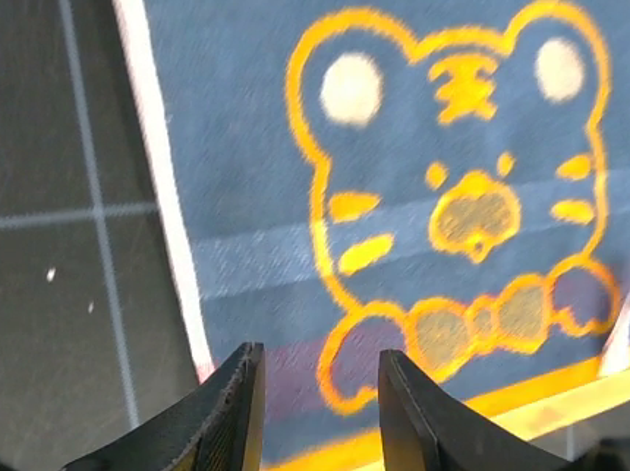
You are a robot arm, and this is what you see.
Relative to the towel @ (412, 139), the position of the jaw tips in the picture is lower.
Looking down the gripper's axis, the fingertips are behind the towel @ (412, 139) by 12cm.
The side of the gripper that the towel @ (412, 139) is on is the right.
